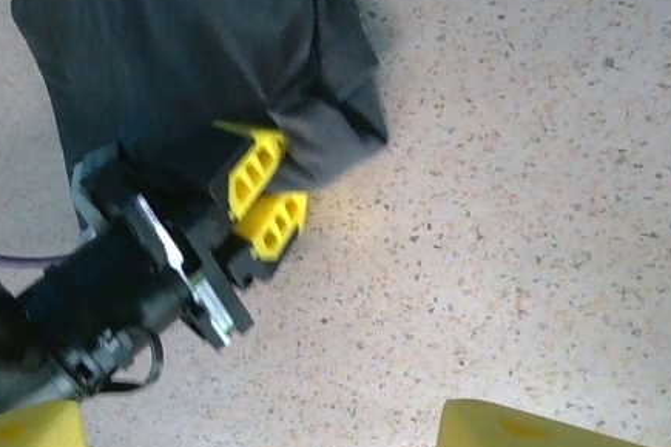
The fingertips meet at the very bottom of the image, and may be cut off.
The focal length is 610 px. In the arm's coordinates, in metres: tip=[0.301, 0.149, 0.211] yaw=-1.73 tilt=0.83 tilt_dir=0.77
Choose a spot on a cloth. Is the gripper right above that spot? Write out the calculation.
Cloth: pixel (205, 6)
Where the gripper would land: (582, 285)
Error right in the picture ≈ -0.190 m
Error up in the picture ≈ 0.150 m
Picture right, in the arm's axes = (cos(yaw), sin(yaw)) = (cos(-1.73), sin(-1.73)) = (-0.159, -0.987)
Picture up, in the arm's axes = (-sin(yaw), cos(yaw)) = (0.987, -0.159)
Move = error right * picture right + error up * picture up = -0.190 * (-0.159, -0.987) + 0.150 * (0.987, -0.159) = (0.178, 0.164) m
Goal = tip + move = (0.301, 0.149) + (0.178, 0.164) = (0.479, 0.313) m
Distance to move = sqrt(0.178^2 + 0.164^2) = 0.242 m
Lined up (within 0.02 m)? 0.242 >= 0.02, so no
